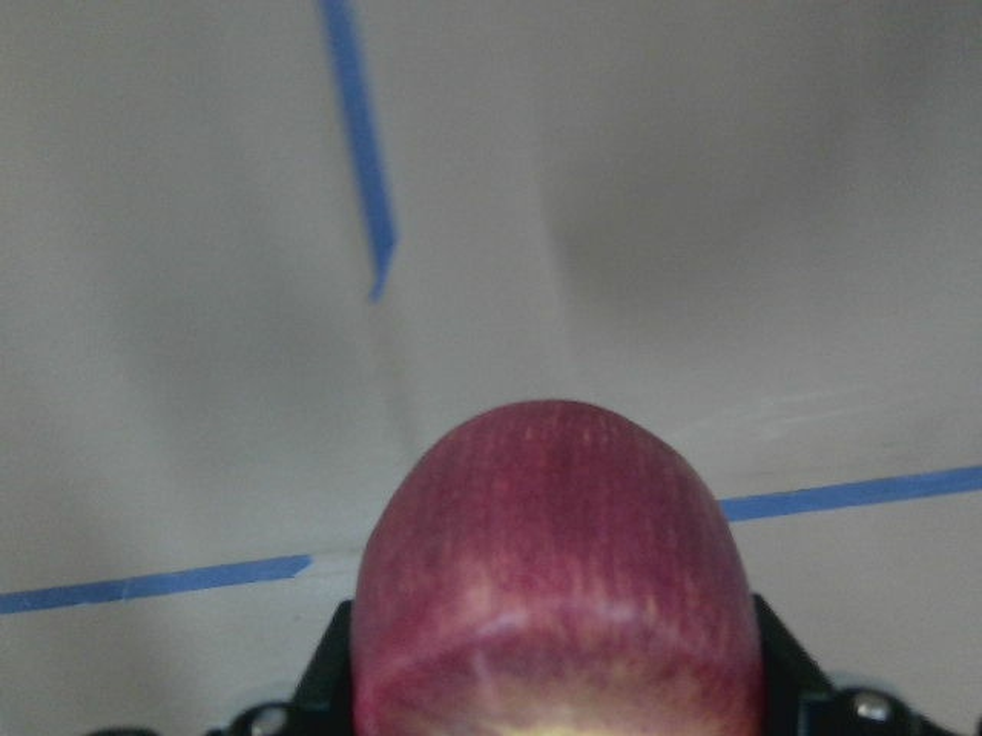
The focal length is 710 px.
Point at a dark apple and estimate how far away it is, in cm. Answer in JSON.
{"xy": [554, 589], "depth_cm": 12.3}
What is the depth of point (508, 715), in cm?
12.6
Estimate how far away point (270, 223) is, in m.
0.238
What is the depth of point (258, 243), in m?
0.241
